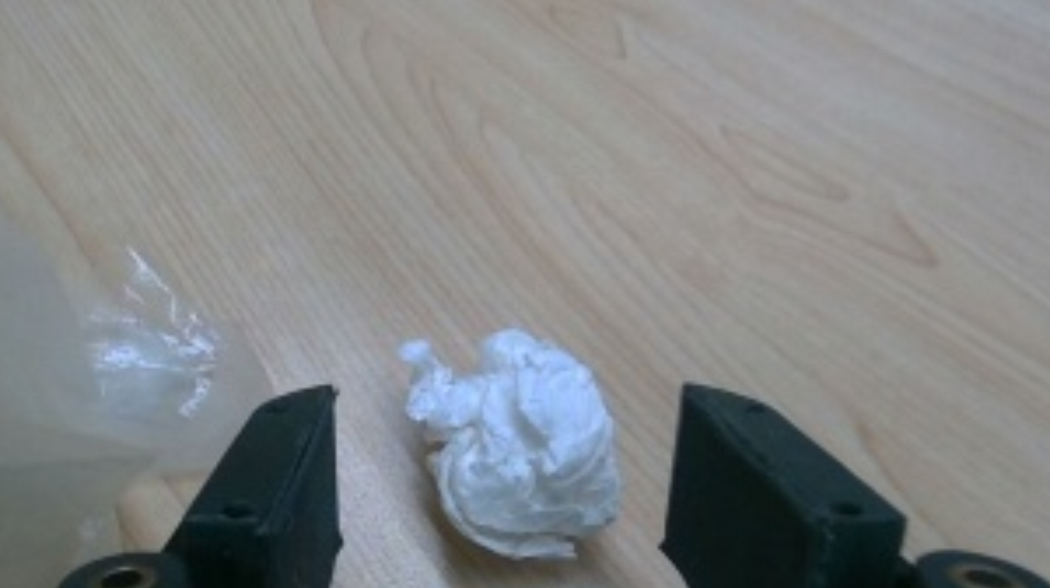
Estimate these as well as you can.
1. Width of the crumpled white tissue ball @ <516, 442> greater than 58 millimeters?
No
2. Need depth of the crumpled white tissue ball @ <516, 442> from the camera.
Around 11.8 centimeters
